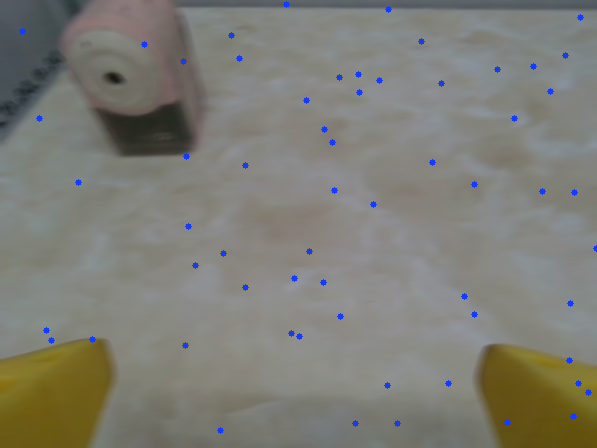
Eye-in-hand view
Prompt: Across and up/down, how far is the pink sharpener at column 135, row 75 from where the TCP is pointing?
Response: 86 mm left / 59 mm up

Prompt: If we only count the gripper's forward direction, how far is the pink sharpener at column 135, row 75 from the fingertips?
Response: 142 mm

